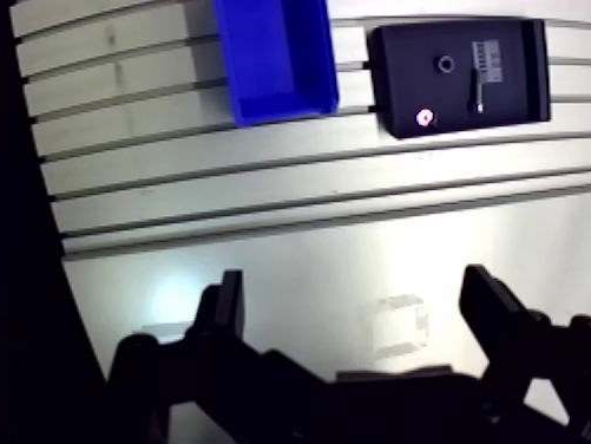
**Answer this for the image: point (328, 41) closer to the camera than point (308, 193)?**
Yes.

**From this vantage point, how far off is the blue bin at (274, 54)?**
About 46.2 centimeters.

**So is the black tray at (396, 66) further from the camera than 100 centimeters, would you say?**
No.

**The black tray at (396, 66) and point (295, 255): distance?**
About 24.8 centimeters.

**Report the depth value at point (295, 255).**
About 53.8 centimeters.

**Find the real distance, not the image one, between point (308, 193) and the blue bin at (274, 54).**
About 16.2 centimeters.

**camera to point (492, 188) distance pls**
About 54.3 centimeters.

